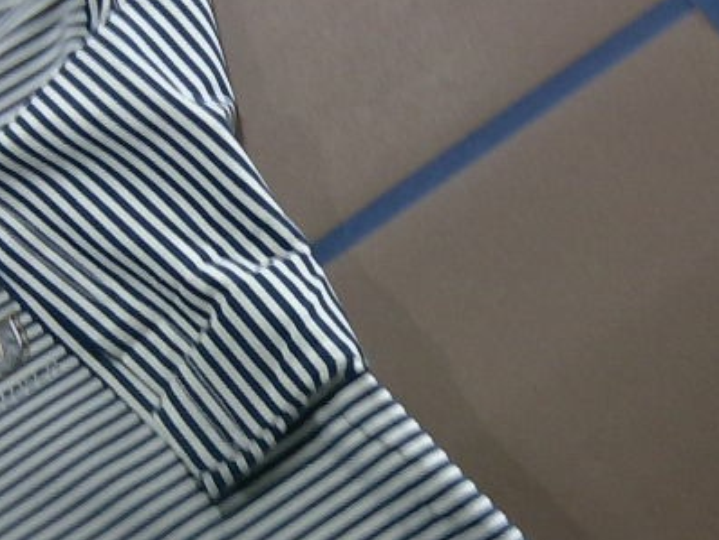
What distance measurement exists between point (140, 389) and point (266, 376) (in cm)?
4.9

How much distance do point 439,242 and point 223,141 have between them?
0.09m

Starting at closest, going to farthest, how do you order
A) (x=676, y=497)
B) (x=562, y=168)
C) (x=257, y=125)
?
(x=676, y=497), (x=562, y=168), (x=257, y=125)

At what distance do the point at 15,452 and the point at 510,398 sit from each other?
17.5cm

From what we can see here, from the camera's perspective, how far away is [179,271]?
286 millimetres

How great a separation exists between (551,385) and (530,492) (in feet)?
0.12

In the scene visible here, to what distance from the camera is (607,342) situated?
27.8cm

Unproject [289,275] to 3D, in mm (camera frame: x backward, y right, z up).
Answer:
(-277, -23, -2)

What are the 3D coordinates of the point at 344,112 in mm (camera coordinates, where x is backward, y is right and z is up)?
(-318, -6, 59)

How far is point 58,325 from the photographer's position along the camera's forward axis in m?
0.30

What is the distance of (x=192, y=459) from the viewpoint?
0.28 metres

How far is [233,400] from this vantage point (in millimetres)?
272

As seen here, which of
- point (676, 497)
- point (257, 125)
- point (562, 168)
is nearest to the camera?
point (676, 497)

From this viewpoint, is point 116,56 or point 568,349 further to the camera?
point 116,56

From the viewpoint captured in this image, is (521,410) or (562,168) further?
(562,168)

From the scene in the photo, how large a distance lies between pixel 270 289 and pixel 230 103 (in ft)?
0.26

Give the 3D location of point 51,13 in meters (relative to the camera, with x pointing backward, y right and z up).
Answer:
(-0.335, -0.121, 0.101)

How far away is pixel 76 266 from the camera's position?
0.30 metres

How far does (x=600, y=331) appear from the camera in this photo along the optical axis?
0.28m

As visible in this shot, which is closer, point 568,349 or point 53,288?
point 568,349

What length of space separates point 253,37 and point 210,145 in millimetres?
60

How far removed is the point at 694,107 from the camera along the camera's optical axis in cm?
29.5

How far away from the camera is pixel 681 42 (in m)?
0.30
